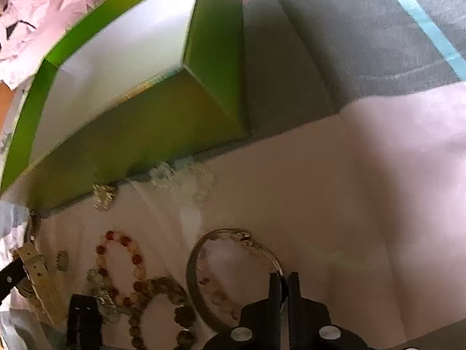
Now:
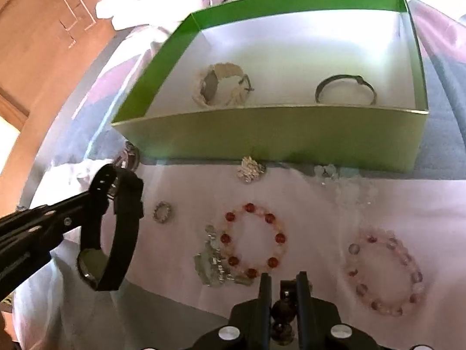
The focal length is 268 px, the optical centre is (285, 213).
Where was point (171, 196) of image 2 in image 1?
[64, 243]
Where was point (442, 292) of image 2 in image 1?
[320, 277]
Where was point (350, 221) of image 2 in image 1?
[191, 219]
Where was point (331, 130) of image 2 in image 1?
[125, 134]
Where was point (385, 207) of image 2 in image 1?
[224, 190]
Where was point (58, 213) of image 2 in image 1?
moved
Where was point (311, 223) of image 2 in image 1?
[157, 235]
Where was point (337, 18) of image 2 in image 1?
out of view
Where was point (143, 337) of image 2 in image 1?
out of view
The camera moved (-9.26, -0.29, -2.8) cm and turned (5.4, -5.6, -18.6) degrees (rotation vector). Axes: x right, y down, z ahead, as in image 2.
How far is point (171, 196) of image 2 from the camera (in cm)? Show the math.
In image 1: (64, 243)
Lens distortion: too large to triangulate
Depth ~ 24.9 cm
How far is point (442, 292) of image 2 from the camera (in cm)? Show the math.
In image 1: (320, 277)
Lens distortion: too large to triangulate
Depth ~ 15.7 cm
